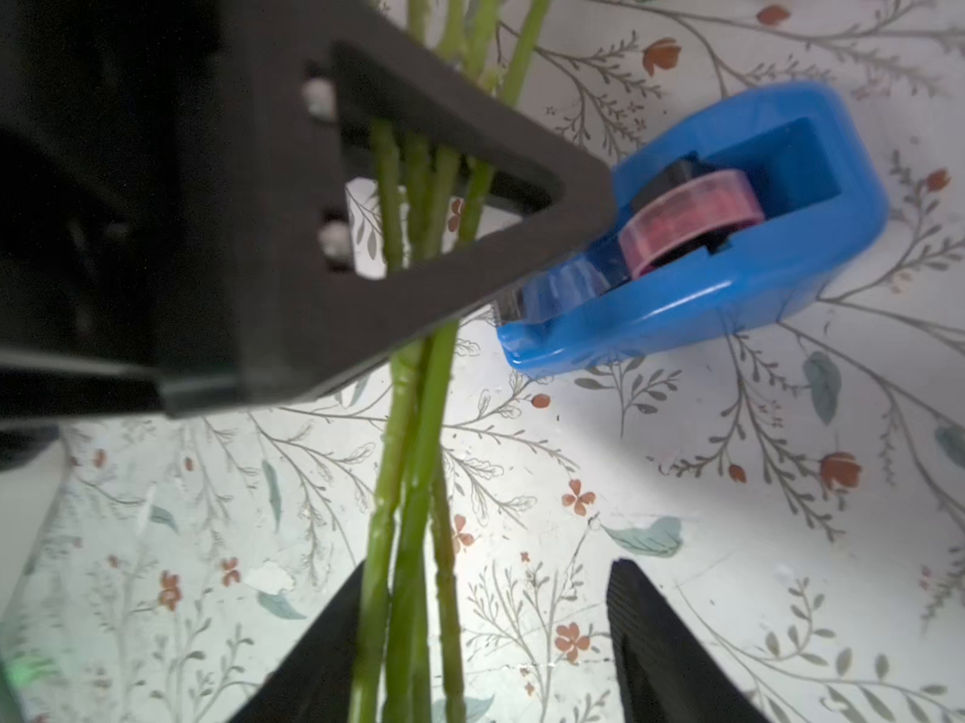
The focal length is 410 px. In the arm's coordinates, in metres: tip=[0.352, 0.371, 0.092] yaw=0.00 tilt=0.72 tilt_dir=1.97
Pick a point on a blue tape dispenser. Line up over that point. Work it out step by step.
Blue tape dispenser: pixel (597, 309)
Where the gripper would land: (559, 524)
Offset right in the image ≈ 0.022 m
Offset up in the image ≈ 0.068 m
Image right, in the arm's axes = (cos(yaw), sin(yaw)) = (cos(0.00), sin(0.00)) = (1.000, 0.000)
Image up, in the arm's axes = (-sin(yaw), cos(yaw)) = (0.000, 1.000)
Move = offset right × image right + offset up × image up = 0.022 × (1.000, 0.000) + 0.068 × (0.000, 1.000) = (0.022, 0.068) m
New position = tip + move = (0.352, 0.371) + (0.022, 0.068) = (0.374, 0.439) m
Length of the move = √(0.022² + 0.068²) = 0.071 m
Lined up already (within 0.02 m)? 0.071 ≥ 0.02, so no
